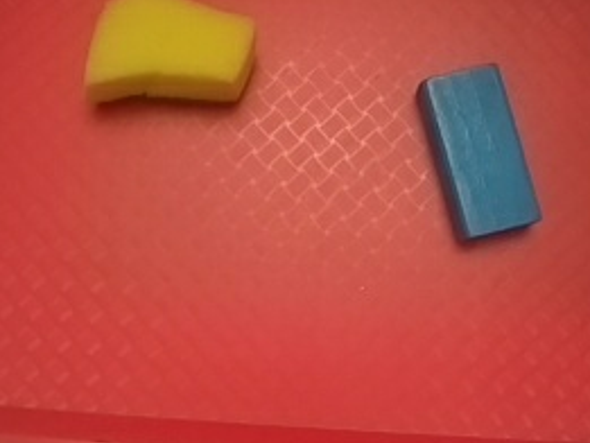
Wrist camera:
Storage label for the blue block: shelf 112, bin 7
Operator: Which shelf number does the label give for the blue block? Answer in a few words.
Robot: Shelf 112
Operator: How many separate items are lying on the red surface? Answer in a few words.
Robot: Two items
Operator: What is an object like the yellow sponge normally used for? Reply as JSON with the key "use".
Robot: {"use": "cleaning and wiping surfaces"}
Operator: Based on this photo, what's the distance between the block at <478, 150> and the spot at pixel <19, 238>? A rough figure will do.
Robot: Approx. 18 centimeters.
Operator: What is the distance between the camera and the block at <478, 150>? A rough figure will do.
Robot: Approx. 28 centimeters.
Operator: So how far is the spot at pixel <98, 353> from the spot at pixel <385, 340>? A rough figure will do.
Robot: Approx. 11 centimeters.
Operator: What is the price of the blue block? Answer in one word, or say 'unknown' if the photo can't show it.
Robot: Unknown
